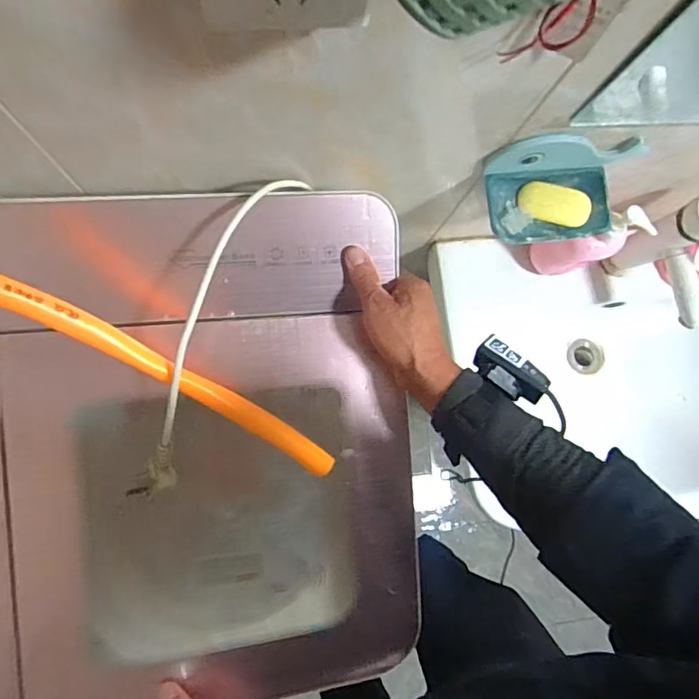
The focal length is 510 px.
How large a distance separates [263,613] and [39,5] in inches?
21.41

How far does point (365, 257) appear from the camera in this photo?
1.604ft

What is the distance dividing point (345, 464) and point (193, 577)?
0.202 m

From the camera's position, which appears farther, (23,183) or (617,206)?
(617,206)

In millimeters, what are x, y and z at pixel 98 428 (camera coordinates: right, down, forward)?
(-251, 78, 507)

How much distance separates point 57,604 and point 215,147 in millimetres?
457

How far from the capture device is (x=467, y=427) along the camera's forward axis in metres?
0.441

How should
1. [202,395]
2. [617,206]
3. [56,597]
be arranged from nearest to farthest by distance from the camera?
[202,395] → [56,597] → [617,206]

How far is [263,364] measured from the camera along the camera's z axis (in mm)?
501

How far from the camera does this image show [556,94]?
40.6 cm

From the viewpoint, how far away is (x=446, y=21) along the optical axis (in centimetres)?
17.3

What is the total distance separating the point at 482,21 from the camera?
173 millimetres

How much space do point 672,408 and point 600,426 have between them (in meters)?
0.147

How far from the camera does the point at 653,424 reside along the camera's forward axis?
3.139ft

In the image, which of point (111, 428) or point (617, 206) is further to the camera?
point (617, 206)

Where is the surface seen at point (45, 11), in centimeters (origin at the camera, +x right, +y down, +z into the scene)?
(-16.8, -18.7, 27.8)

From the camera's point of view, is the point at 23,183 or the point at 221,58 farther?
the point at 23,183

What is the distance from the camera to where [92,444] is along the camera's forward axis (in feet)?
1.659

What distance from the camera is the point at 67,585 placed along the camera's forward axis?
500 mm

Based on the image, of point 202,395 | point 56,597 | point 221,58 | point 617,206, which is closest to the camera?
point 221,58

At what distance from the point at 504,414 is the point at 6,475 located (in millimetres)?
458

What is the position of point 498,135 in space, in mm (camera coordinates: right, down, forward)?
(138, -198, 469)

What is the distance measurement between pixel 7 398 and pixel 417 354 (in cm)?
38.2
